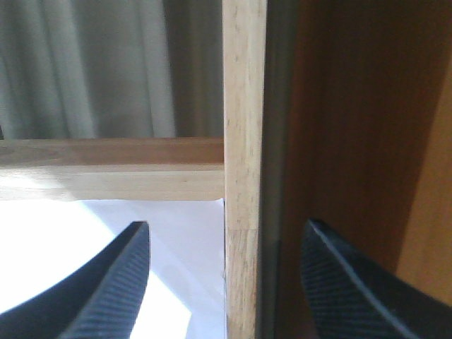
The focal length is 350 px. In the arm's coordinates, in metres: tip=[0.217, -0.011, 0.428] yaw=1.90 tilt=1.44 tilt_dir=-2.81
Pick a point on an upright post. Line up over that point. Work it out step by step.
Upright post: pixel (244, 177)
Spot straight below the gripper: below the image
Gap right in the image: about 0.007 m
Gap up in the image: about 0.018 m
Image right, in the arm's axes = (cos(yaw), sin(yaw)) = (cos(1.90), sin(1.90)) = (-0.323, 0.946)
Image up, in the arm's axes = (-sin(yaw), cos(yaw)) = (-0.946, -0.323)
Move = gap right * image right + gap up * image up = 0.007 * (-0.323, 0.946) + 0.018 * (-0.946, -0.323) = (-0.019, 0.001) m
New position = tip + move = (0.217, -0.011) + (-0.019, 0.001) = (0.198, -0.010) m
Length of the move = sqrt((-0.019)^2 + 0.001^2) = 0.019 m
Lined up before the move (within 0.02 m)? 0.019 < 0.02, so yes
